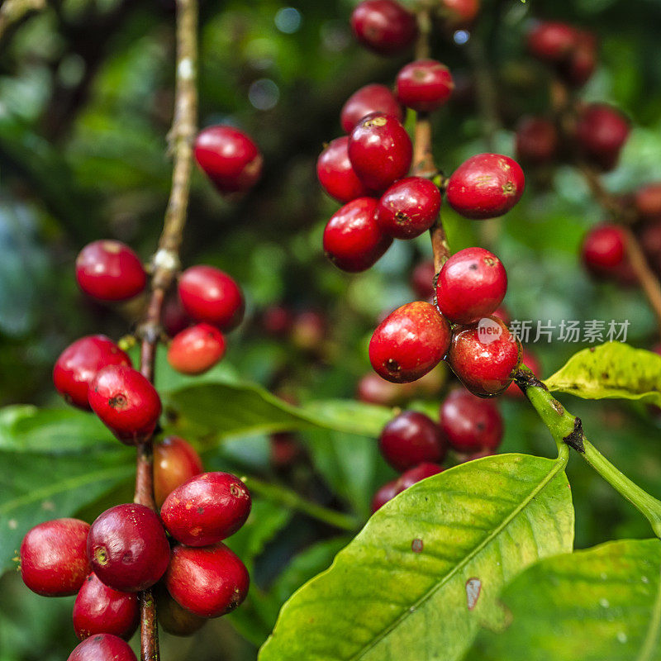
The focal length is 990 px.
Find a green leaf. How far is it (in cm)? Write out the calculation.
Location: (263, 412)
Opposite edges: (168, 407), (388, 419)
Size in pixels = √((388 - 168)² + (419 - 407)²) = 220 px
Physical size ≈ 5.0 cm
Depth = focal length · physical size / size in pixels = 990 · 5.0 / 220 = 22.5 cm
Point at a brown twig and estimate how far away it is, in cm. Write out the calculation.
Location: (425, 147)
Opposite edges: (420, 11), (437, 271)
Size in pixels = √((437 - 420)² + (271 - 11)²) = 261 px
Physical size ≈ 5.1 cm
Depth = focal length · physical size / size in pixels = 990 · 5.1 / 261 = 19.3 cm
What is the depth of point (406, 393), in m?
0.271
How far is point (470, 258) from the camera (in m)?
0.163
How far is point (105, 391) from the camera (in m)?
0.172
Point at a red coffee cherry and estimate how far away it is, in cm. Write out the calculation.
Location: (206, 509)
Opposite edges: (165, 525), (248, 492)
Size in pixels = √((248 - 165)² + (525 - 492)²) = 89 px
Physical size ≈ 1.5 cm
Depth = focal length · physical size / size in pixels = 990 · 1.5 / 89 = 16.7 cm
